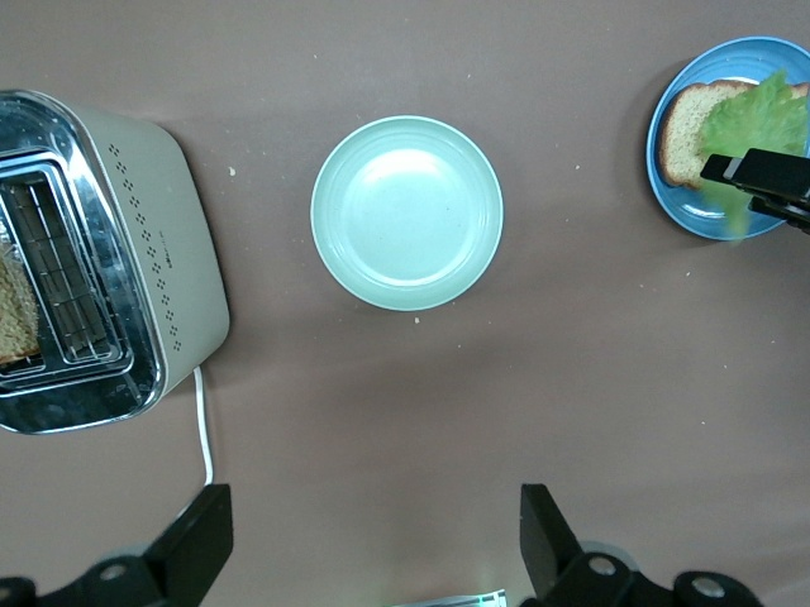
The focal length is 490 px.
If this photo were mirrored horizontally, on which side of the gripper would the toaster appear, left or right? Right.
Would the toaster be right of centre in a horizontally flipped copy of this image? Yes.
